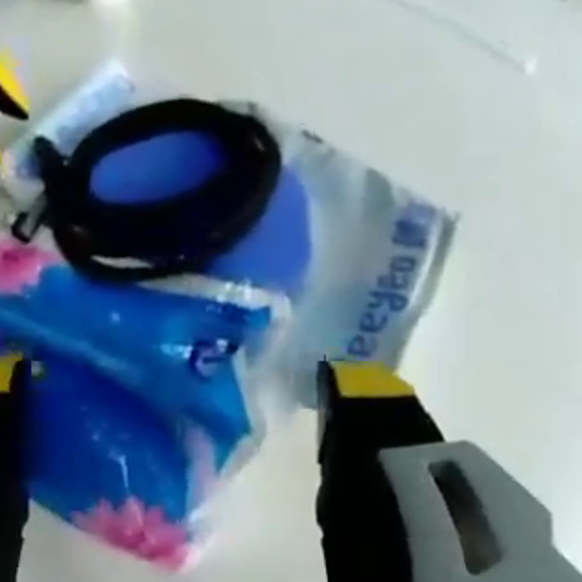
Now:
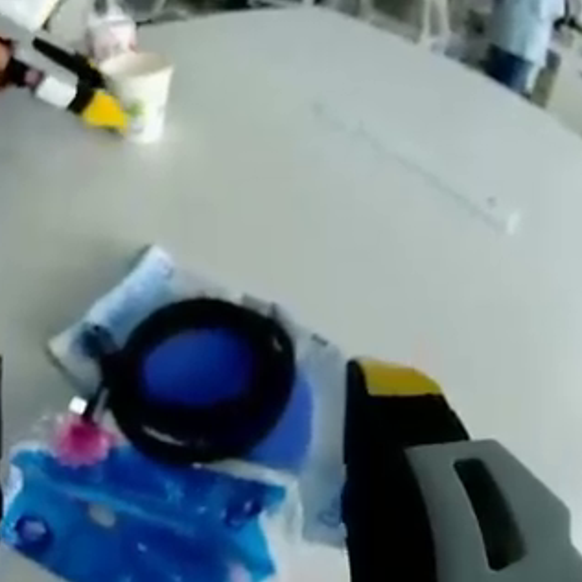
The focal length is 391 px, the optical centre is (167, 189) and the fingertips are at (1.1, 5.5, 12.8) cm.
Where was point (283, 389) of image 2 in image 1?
[266, 186]
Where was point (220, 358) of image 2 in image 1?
[184, 157]
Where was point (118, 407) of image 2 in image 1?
[58, 225]
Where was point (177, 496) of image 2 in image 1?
[125, 328]
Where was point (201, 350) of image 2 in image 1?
[162, 153]
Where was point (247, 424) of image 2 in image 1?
[218, 229]
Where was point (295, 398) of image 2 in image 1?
[283, 199]
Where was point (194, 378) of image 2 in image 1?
[150, 179]
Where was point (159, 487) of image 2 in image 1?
[102, 317]
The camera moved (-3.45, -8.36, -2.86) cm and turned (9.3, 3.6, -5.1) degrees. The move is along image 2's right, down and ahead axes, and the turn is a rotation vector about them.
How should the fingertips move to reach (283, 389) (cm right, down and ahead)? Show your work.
In image 1: (266, 186)
Lens distortion: too large to triangulate
Estimated depth ~ 18.8 cm
Right of the camera ~ 6.4 cm
Down from the camera ~ 11.0 cm
Offset = (right, down, depth) - fingertips = (6.4, 11.0, 18.8) - (1.1, 5.5, 12.8) = (5.3, 5.5, 6.0) cm
Between the fingers? no
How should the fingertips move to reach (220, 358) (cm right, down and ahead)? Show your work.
In image 1: (184, 157)
Lens distortion: too large to triangulate
Estimated depth ~ 21.3 cm
Right of the camera ~ 3.1 cm
Down from the camera ~ 9.9 cm
Offset = (right, down, depth) - fingertips = (3.1, 9.9, 21.3) - (1.1, 5.5, 12.8) = (2.0, 4.4, 8.5) cm
Between the fingers? no
